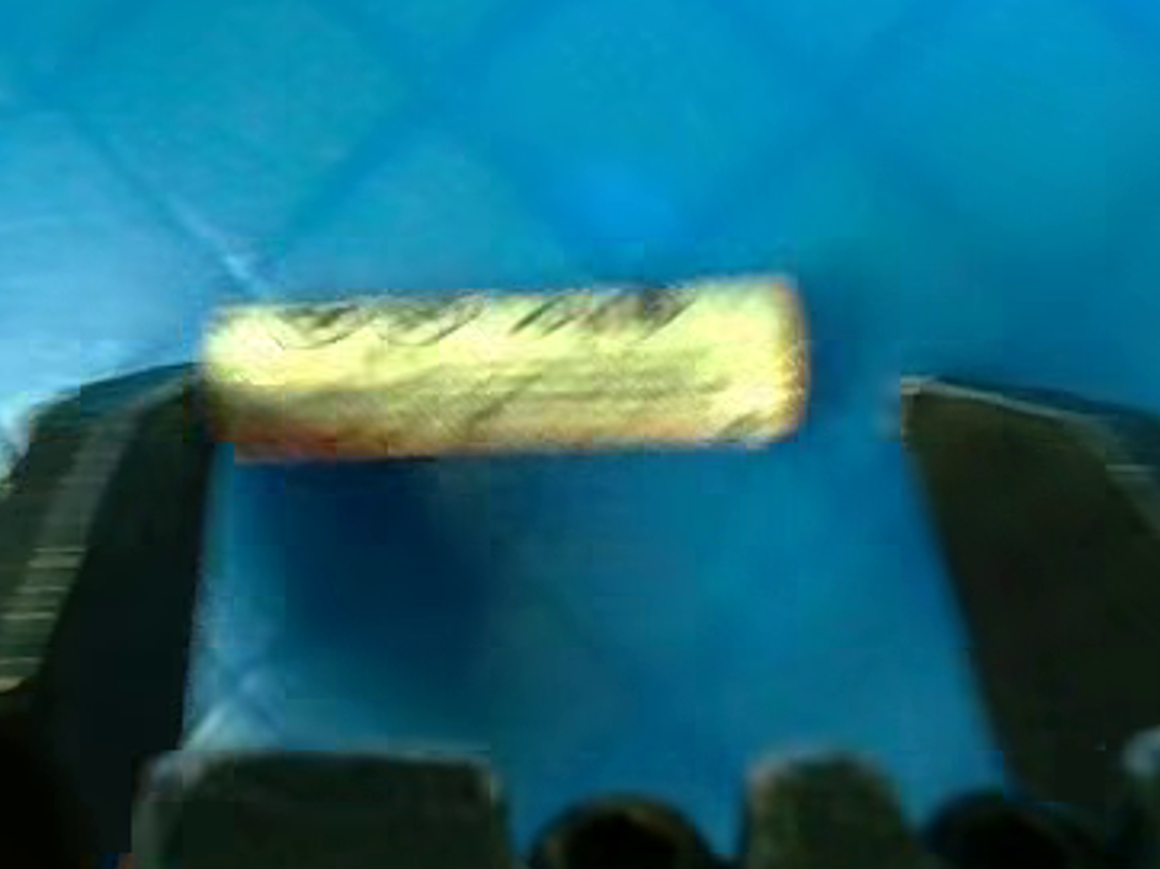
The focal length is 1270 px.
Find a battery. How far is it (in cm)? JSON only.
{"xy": [700, 360], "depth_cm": 10.1}
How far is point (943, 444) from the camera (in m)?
0.097
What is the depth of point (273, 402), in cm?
10.5
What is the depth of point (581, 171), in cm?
11.4
